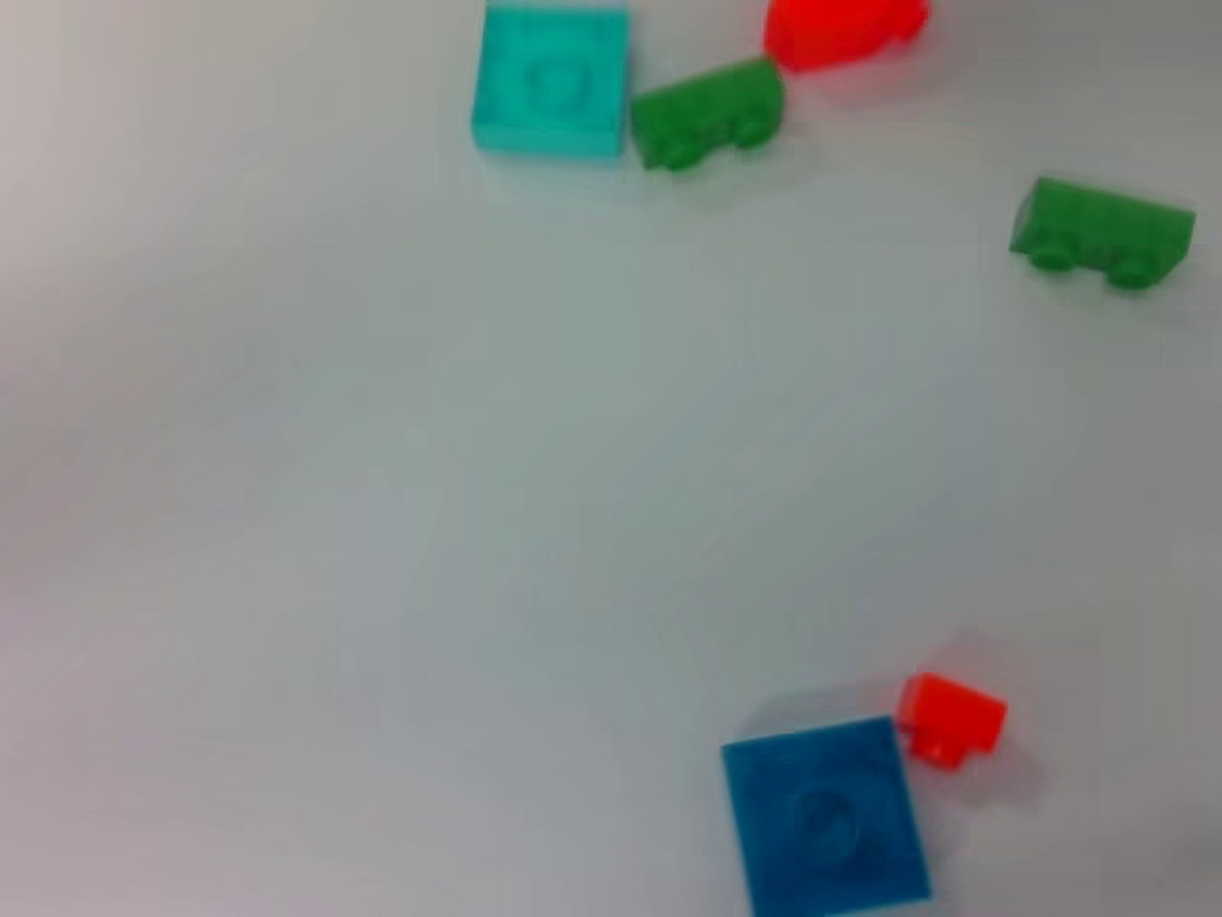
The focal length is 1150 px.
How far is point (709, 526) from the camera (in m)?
0.233
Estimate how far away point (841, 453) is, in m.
0.236
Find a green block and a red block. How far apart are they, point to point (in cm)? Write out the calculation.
Green block: pixel (1072, 224), depth ≈ 23.4 cm
Red block: pixel (951, 721), depth ≈ 20.9 cm
Offset in the image plane ≈ 9.9 cm
Depth offset = 23.4 - 20.9 = 2.5 cm
Distance = sqrt(offset in the image plane^2 + depth offset^2) = sqrt(9.9^2 + 2.5^2) = 10.2 cm
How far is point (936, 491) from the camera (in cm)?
23.3
